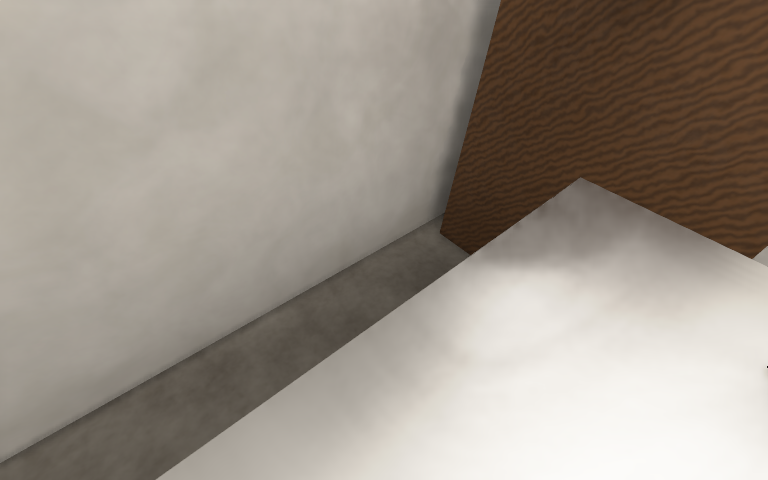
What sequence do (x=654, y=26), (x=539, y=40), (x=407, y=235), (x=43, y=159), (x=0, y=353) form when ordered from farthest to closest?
(x=407, y=235)
(x=539, y=40)
(x=654, y=26)
(x=0, y=353)
(x=43, y=159)

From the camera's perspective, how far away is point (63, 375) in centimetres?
122.6

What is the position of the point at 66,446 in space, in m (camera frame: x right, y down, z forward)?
(-1.193, 0.776, 1.303)

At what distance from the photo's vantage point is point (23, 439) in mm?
1259

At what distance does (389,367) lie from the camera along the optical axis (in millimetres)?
747

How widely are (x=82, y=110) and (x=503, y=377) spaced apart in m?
1.19

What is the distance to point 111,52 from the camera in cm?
83.9

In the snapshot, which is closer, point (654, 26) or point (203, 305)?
point (654, 26)

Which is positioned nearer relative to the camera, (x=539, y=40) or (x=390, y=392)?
(x=390, y=392)

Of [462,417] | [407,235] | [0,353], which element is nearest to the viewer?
[462,417]

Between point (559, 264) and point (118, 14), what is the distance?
4.297 ft

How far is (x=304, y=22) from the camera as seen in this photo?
1.11 meters

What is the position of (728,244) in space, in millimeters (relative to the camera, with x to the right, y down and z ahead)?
(1249, 16, 1257)

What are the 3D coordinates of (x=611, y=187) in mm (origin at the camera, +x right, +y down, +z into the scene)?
(964, -222, 1469)

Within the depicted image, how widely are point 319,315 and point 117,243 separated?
96.5 centimetres

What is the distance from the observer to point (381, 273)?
2080 mm

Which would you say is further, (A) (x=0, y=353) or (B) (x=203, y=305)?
(B) (x=203, y=305)

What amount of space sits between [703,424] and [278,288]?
1.59 m

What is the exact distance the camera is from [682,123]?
1.22m

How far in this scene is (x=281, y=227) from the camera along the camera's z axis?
1.54 metres

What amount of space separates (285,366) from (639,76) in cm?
184.5

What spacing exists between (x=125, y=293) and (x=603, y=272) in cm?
156.5

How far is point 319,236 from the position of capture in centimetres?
175.4
